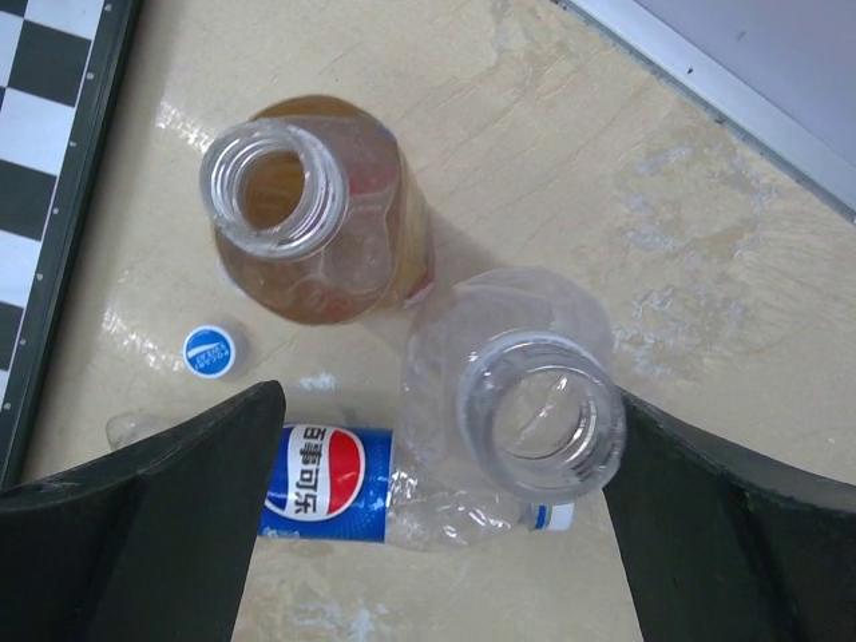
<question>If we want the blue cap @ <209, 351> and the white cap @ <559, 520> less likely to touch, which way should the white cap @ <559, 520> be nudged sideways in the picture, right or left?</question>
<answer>Right.</answer>
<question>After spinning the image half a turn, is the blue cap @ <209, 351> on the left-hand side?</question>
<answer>No.</answer>
